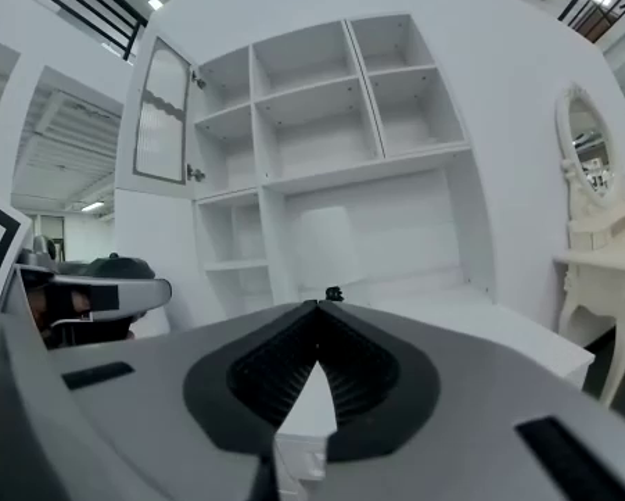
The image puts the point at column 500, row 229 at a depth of 70 centimetres.
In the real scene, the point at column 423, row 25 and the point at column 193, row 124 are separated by 125 centimetres, point to point.
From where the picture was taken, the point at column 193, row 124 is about 67 centimetres away.
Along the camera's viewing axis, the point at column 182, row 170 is 64 centimetres out.
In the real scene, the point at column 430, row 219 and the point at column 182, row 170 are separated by 97 centimetres, point to point.
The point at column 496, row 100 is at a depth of 60 centimetres.
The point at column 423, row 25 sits 60 centimetres from the camera.
